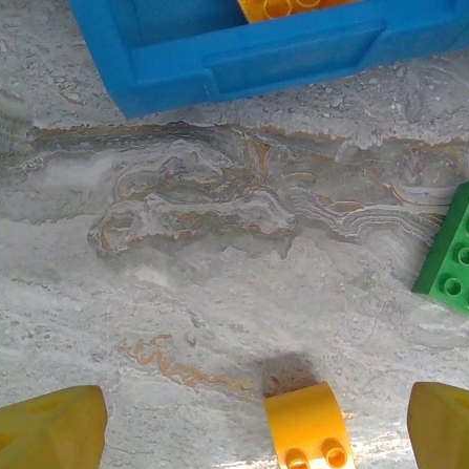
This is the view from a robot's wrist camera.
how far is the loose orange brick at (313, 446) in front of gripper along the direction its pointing 50 mm
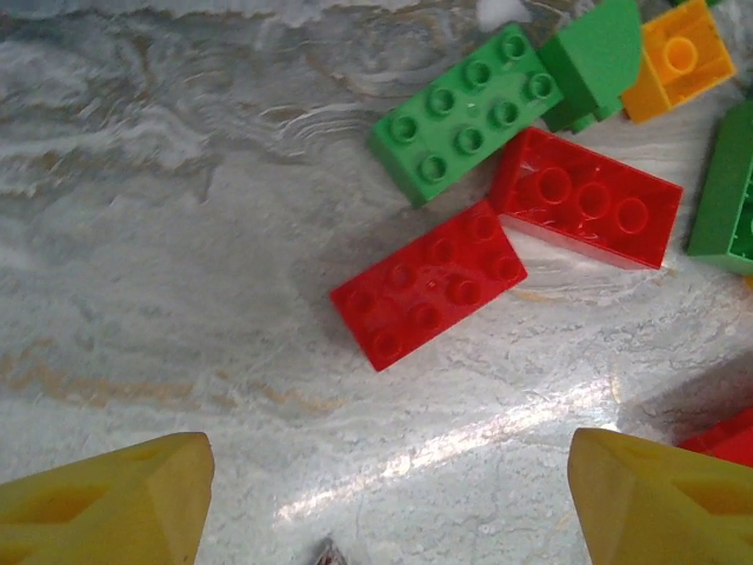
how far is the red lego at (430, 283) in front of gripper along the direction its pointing 72 mm
